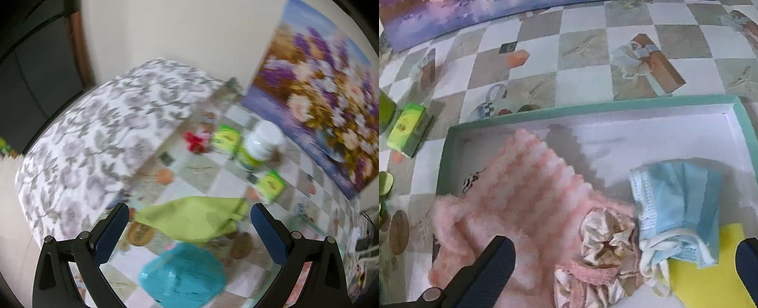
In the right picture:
1. For this image, determine the depth of the pink-and-white fluffy cloth at column 528, row 202. Round it.
22 cm
2. From where this photo was taken, how far away is the satin scrunchie at column 601, row 262? Round it.
17 cm
3. When you look at this picture and think about how far things are from the camera, which would you say is nearer, the green-rimmed tray at column 752, row 144 or the yellow sponge at column 718, row 292?
the yellow sponge
4. How far does the camera sit from the blue face mask at column 679, row 206? Round it.
17 cm
